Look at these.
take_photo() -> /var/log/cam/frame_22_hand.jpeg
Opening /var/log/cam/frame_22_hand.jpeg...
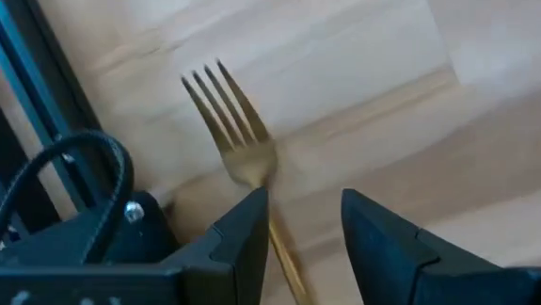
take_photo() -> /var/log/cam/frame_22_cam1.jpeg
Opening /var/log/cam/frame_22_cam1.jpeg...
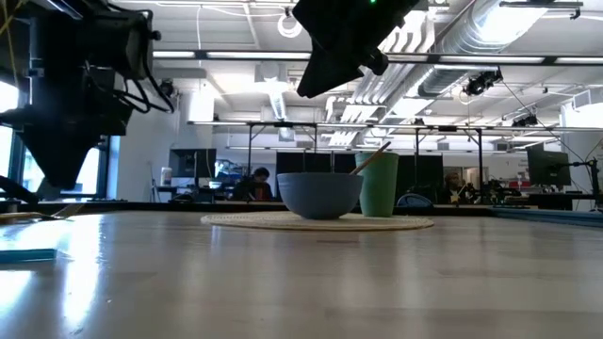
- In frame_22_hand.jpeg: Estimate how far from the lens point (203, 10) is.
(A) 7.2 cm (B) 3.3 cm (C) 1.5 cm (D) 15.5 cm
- D
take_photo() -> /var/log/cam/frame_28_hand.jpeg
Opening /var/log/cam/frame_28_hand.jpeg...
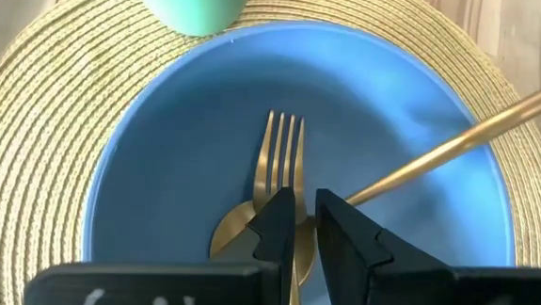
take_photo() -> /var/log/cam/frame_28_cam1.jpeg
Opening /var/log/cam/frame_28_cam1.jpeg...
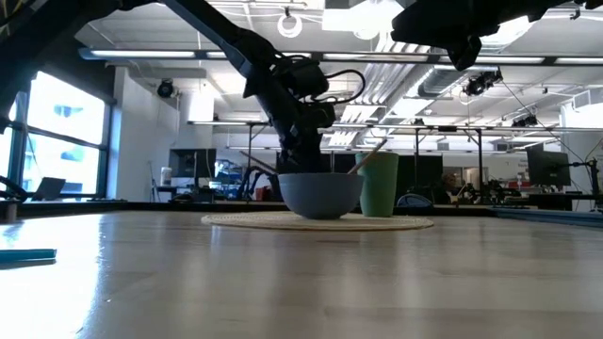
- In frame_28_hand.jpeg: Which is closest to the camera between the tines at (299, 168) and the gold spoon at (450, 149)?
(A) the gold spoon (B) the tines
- A
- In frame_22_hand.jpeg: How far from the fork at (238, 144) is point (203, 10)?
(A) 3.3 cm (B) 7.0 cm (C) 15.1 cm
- B
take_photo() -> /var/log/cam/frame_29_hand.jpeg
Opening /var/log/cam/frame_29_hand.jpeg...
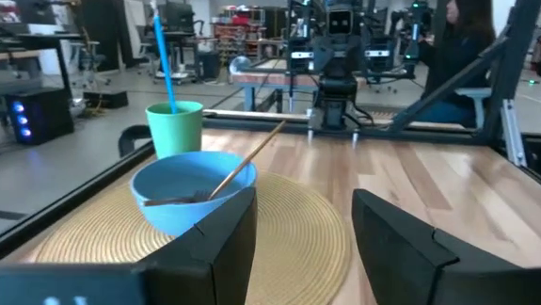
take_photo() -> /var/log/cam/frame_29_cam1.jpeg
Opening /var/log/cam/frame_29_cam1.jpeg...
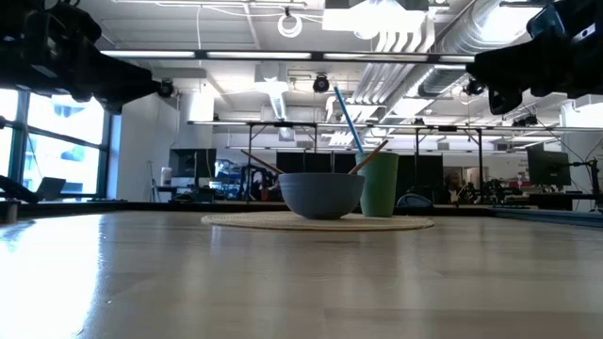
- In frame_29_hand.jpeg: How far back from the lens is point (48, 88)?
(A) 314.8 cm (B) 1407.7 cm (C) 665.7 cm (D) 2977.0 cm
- A
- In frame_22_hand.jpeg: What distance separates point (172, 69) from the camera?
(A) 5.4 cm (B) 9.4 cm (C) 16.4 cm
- C
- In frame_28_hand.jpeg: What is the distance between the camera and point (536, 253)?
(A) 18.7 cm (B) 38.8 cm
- A
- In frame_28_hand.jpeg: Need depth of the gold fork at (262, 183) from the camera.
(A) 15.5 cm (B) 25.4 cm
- A
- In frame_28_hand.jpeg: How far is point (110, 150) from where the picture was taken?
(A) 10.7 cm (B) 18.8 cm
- A
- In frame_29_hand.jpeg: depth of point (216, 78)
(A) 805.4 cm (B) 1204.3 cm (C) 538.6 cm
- C
